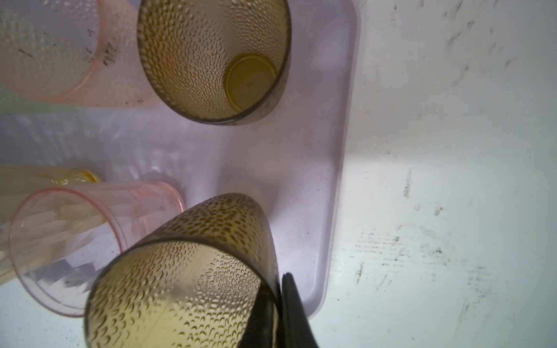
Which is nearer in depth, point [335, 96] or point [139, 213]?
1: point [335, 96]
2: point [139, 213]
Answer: 2: point [139, 213]
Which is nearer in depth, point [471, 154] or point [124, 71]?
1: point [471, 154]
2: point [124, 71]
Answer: 2: point [124, 71]
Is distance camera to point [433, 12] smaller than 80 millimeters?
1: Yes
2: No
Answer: 2: No
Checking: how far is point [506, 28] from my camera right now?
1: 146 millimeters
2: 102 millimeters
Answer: 1: 146 millimeters
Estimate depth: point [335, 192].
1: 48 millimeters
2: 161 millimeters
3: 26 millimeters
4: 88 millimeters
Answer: 2: 161 millimeters
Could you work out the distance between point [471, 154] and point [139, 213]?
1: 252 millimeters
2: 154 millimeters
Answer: 1: 252 millimeters
